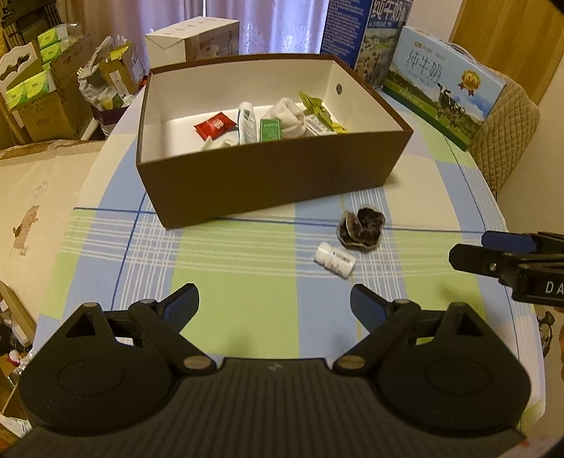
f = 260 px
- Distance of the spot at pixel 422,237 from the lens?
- 35.2cm.
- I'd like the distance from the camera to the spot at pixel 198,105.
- 43.4cm.
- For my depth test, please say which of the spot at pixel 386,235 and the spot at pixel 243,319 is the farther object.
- The spot at pixel 386,235.
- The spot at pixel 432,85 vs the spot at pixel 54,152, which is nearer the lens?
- The spot at pixel 432,85.
